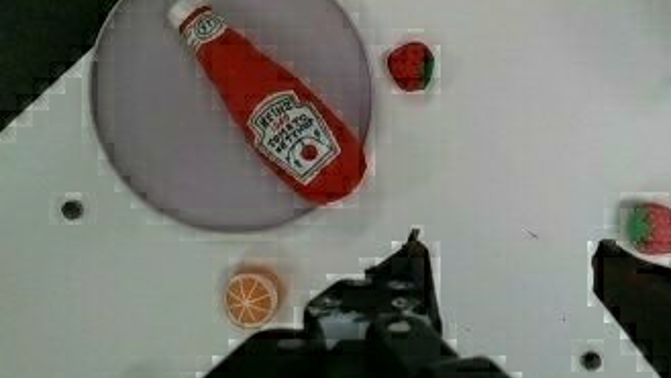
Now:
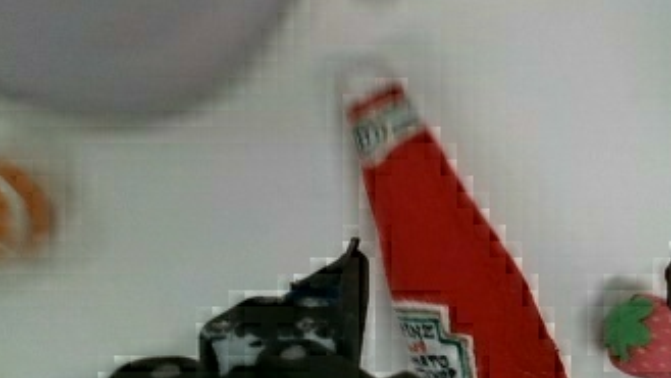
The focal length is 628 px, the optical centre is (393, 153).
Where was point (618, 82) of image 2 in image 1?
[419, 30]
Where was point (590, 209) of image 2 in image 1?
[430, 102]
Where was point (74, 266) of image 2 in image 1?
[171, 245]
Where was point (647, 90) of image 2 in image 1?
[435, 29]
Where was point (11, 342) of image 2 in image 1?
[153, 300]
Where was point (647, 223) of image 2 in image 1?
[463, 98]
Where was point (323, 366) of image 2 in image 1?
on the gripper
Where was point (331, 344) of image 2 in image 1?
on the gripper
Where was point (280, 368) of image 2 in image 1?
on the gripper
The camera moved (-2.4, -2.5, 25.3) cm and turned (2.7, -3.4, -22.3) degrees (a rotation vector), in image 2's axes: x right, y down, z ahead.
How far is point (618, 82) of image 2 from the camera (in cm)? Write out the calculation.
Match in image 1: (419, 30)
Lens distortion: small
With the camera's turn undone = (419, 30) rotated by (-2.7, 3.4, 22.3) degrees = (494, 85)
Shift in x = 494 - 618 = -124 px
Pixels from centre = 494 - 393 = 101 px
Depth = (focal length * move right - pixels from centre * move ahead) / shift = (628 * (-2.4) - 101 * 25.3) / (-124) = (-1507.2 - 2555.3) / (-124) = -4062.5 / (-124) = 32.8 cm
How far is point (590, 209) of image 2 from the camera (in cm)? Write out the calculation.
Match in image 1: (430, 102)
Lens distortion: small
With the camera's turn undone = (430, 102) rotated by (-2.7, 3.4, 22.3) degrees = (478, 156)
Shift in x = 478 - 590 = -112 px
Pixels from centre = 478 - 393 = 85 px
Depth = (focal length * move right - pixels from centre * move ahead) / shift = (628 * (-2.4) - 85 * 25.3) / (-112) = (-1507.2 - 2150.5) / (-112) = -3657.7 / (-112) = 32.7 cm
